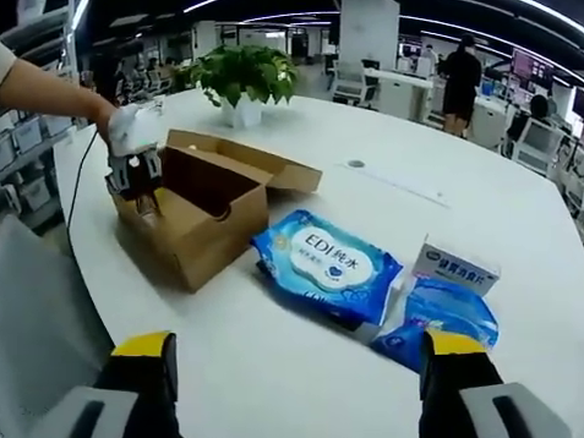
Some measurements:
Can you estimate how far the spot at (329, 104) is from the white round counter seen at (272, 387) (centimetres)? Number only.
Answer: 117.1
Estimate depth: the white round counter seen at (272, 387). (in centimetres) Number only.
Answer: 21.9
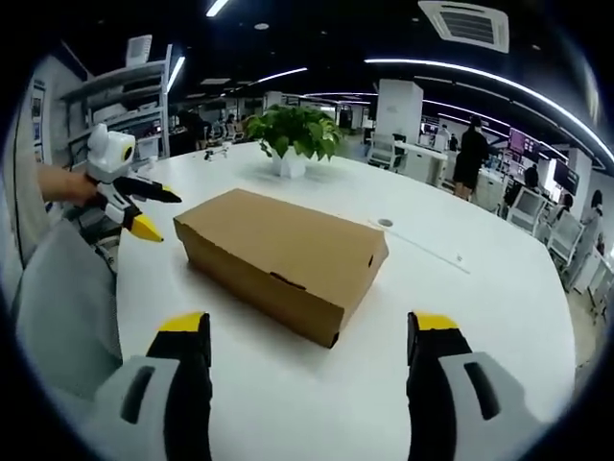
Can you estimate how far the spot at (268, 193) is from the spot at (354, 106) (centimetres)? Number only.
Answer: 614.5
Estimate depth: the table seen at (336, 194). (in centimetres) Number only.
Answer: 64.6
